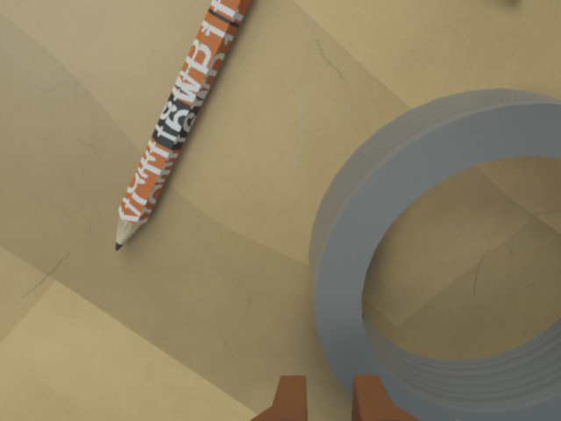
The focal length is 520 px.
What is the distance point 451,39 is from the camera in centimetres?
13.7

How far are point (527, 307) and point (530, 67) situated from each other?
75 mm

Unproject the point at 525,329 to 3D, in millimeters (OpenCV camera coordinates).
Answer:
(79, 38, 169)

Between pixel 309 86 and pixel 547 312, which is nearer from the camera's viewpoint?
pixel 309 86

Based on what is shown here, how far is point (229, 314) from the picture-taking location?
0.17 meters

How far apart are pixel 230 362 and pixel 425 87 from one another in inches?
4.10

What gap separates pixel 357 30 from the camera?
135mm

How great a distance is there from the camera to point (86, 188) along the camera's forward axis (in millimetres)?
149

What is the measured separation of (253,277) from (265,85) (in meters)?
0.06

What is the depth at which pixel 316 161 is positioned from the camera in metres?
0.15

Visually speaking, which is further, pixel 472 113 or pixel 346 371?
pixel 346 371

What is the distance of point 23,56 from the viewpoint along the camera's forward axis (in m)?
0.14

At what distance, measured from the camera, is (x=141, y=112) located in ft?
0.47

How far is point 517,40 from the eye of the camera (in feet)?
0.45

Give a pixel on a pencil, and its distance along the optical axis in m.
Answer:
[179,114], 0.134 m

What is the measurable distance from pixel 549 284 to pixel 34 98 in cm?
16.0

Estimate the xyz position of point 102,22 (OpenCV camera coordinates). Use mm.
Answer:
(-45, -48, 133)

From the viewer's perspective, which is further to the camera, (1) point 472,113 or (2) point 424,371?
(2) point 424,371
